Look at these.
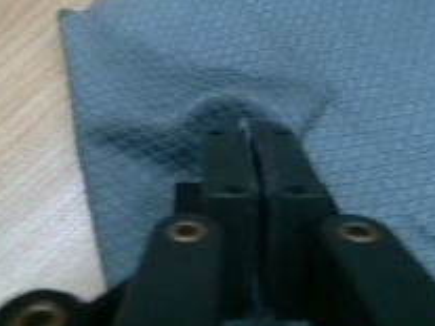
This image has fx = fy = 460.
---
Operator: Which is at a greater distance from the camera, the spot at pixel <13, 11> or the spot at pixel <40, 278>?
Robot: the spot at pixel <13, 11>
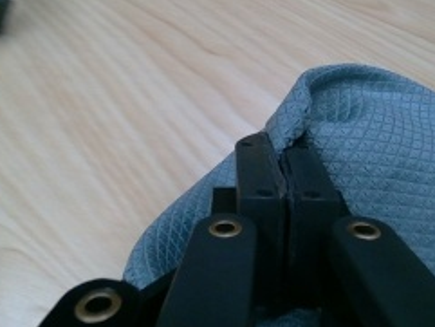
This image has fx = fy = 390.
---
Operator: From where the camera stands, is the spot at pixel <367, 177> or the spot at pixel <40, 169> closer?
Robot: the spot at pixel <367, 177>
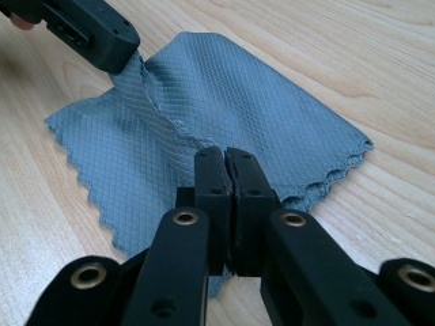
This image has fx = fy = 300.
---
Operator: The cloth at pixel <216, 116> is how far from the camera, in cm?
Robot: 14.1cm
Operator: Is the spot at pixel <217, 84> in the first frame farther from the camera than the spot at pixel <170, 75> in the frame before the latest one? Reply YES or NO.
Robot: NO
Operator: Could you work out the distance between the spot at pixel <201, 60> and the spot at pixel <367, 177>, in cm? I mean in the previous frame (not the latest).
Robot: 12.8cm
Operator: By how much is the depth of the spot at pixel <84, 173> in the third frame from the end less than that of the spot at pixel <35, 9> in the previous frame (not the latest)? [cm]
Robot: 13.7cm
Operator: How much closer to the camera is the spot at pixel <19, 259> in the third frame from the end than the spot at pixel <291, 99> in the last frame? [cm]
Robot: 4.1cm
